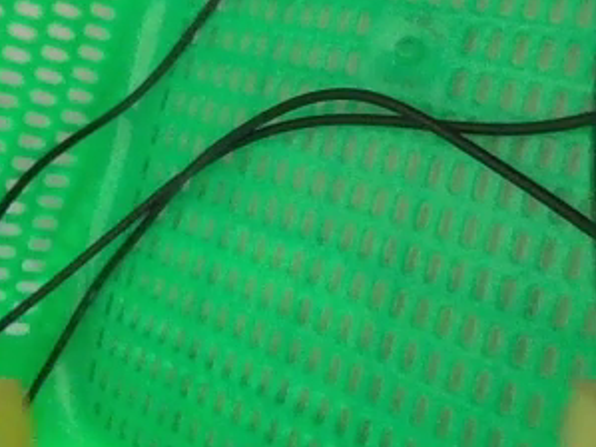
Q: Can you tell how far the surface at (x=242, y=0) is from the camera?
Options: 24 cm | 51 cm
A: 24 cm
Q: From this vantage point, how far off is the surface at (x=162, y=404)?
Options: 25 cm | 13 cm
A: 25 cm
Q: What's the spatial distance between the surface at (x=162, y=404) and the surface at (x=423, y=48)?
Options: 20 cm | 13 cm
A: 13 cm
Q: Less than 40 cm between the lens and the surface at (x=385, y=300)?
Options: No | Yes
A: Yes
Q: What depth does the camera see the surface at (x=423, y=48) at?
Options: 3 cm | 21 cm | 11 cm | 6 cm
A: 21 cm
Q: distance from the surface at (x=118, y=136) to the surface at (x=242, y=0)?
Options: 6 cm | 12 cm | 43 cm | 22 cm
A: 6 cm
